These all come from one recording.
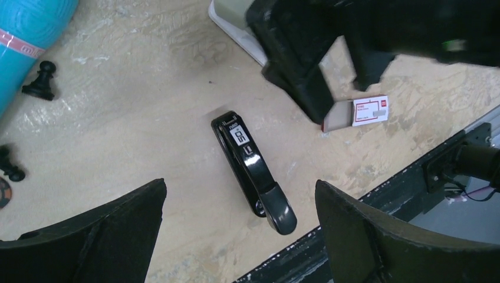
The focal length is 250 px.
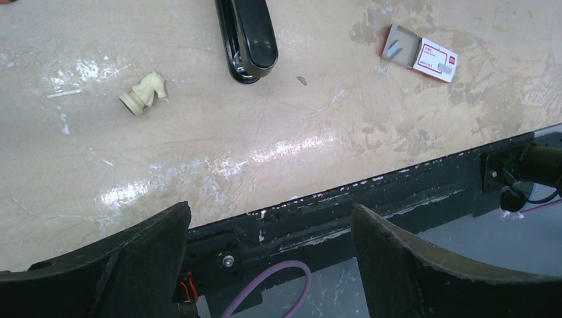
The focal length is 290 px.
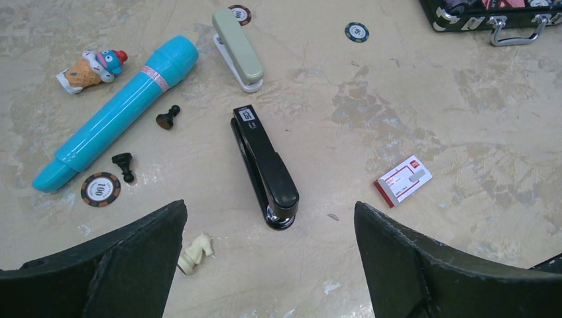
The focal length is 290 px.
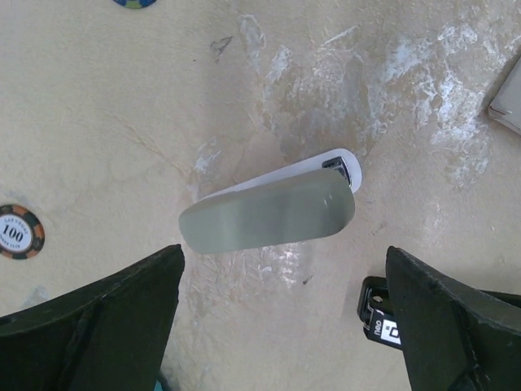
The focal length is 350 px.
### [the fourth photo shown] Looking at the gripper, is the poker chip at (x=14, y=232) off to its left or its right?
left

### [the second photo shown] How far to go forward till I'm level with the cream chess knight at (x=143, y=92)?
13.8 centimetres

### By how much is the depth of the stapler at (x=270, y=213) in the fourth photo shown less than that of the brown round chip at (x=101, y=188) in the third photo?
15.6 centimetres

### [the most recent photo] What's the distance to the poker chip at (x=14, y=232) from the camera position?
24.0 centimetres

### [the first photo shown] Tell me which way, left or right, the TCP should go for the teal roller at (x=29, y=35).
left

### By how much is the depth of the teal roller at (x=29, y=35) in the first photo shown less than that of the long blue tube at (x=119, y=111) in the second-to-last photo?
13.8 centimetres

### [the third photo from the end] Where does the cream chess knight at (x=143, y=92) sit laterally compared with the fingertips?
left 12.1 centimetres

